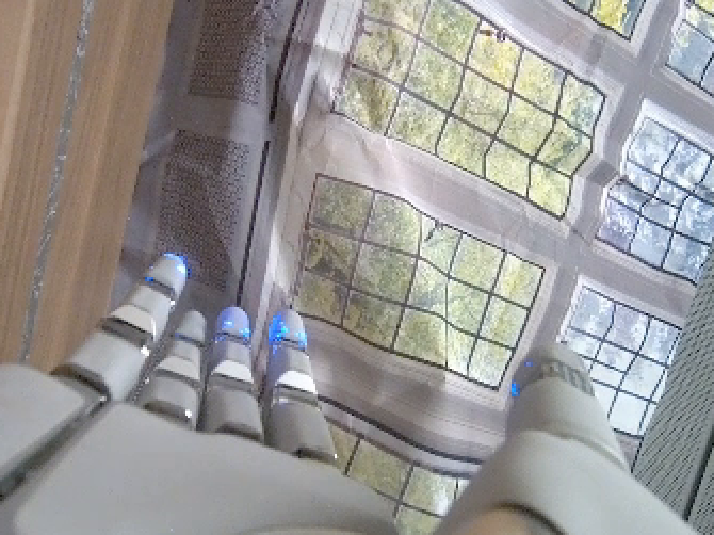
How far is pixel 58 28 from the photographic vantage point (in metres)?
0.271

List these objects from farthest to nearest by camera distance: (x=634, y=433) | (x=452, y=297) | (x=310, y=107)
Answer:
1. (x=634, y=433)
2. (x=452, y=297)
3. (x=310, y=107)

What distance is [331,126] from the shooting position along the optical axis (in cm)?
55.0

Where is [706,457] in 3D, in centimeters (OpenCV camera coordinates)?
(92.5, 48.1, 138.8)

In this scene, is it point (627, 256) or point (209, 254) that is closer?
point (209, 254)

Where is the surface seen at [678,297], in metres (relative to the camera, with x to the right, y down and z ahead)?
(0.455, 0.046, 0.762)

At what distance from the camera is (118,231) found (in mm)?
503

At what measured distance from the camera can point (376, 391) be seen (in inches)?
23.12

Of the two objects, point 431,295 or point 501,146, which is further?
point 501,146

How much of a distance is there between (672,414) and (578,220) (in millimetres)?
999

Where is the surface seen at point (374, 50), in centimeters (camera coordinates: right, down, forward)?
(1.3, -21.9, 56.1)

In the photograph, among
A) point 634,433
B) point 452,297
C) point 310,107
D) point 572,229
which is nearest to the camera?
point 310,107

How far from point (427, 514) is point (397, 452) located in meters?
0.079

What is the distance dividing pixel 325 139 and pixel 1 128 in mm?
361

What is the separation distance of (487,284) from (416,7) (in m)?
0.310

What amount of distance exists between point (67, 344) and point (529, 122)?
1.896ft

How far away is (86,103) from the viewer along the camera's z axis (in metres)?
0.340

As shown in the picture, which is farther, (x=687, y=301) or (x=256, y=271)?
(x=687, y=301)

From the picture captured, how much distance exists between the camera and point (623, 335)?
0.728 meters

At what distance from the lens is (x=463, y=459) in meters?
0.603

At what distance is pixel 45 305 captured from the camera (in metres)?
0.329

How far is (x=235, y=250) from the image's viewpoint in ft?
1.835

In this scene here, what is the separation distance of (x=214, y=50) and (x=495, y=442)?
0.587 meters
